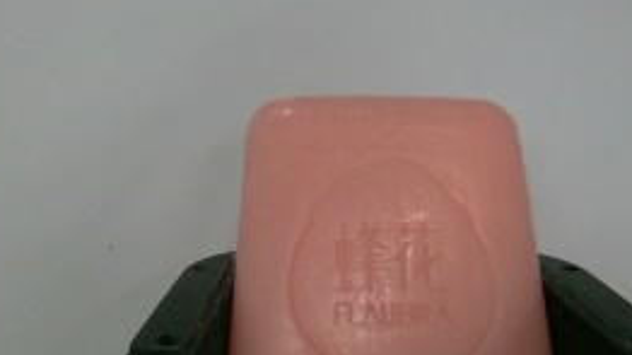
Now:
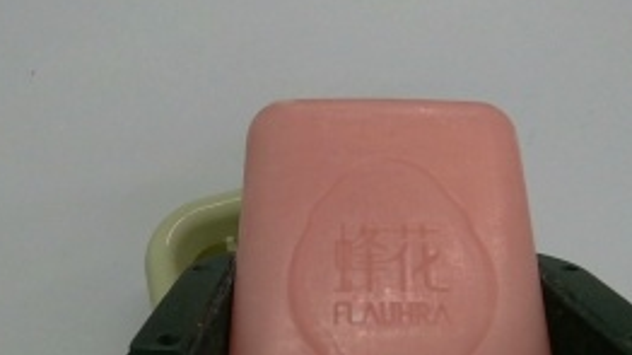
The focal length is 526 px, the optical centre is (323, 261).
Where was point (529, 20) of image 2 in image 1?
out of view
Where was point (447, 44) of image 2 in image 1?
out of view
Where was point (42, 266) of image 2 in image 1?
out of view
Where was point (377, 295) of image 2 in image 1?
moved
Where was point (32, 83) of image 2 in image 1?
out of view
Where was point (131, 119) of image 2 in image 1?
out of view
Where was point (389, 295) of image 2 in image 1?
moved
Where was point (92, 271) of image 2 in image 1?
out of view
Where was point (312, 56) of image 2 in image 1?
out of view
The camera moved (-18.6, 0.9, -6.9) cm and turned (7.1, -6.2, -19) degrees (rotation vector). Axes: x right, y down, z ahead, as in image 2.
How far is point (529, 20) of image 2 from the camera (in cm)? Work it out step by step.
Match in image 1: out of view, so can't triangulate
Depth by eye ~ 24.9 cm
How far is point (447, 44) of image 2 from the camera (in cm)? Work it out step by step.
Match in image 1: out of view, so can't triangulate
Depth by eye ~ 24.0 cm
